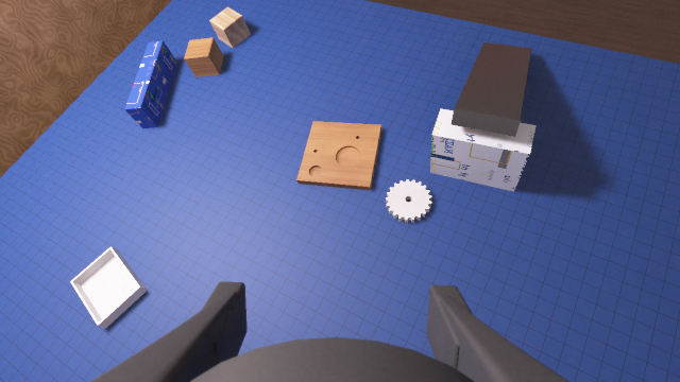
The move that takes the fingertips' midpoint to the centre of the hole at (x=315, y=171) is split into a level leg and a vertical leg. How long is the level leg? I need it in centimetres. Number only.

22.0

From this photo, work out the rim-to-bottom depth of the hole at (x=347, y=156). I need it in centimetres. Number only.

0.3

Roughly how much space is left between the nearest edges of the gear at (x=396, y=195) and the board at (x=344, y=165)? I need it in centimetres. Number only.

2.0

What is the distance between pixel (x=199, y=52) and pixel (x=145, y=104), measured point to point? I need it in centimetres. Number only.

10.2

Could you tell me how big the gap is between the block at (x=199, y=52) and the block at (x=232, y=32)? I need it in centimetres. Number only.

1.9

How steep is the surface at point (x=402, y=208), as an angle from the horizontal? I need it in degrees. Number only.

0

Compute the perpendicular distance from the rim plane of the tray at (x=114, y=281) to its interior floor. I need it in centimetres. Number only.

1.1

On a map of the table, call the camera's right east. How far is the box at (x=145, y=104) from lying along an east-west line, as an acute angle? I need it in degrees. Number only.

89

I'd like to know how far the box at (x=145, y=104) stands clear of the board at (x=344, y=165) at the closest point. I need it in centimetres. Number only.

21.6

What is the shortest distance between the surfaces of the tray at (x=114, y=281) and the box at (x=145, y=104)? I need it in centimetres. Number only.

17.5

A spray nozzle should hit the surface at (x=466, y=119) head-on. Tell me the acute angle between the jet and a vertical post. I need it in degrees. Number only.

65

